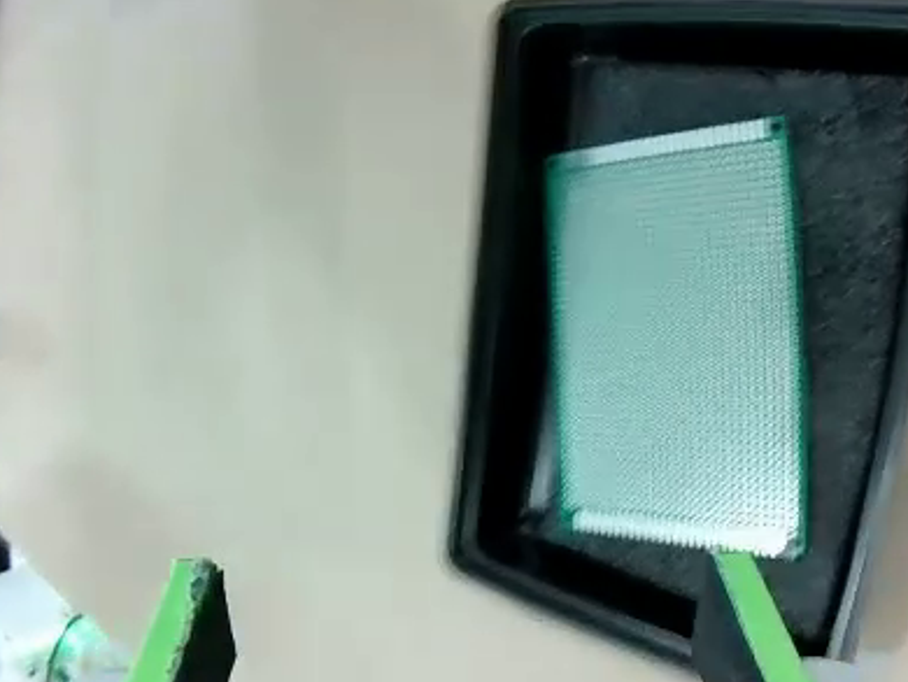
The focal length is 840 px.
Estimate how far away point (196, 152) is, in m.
0.407
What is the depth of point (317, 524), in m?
0.365
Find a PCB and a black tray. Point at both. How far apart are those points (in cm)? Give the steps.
PCB: at (681, 336), depth ≈ 23.8 cm
Black tray: at (487, 345), depth ≈ 26.0 cm
Gap across the image ≈ 5.6 cm
Depth gap = 26.0 - 23.8 = 2.2 cm
Total distance = √(gap across the image² + depth gap²) = √(5.6² + 2.2²) = 6.0 cm
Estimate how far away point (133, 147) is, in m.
0.450
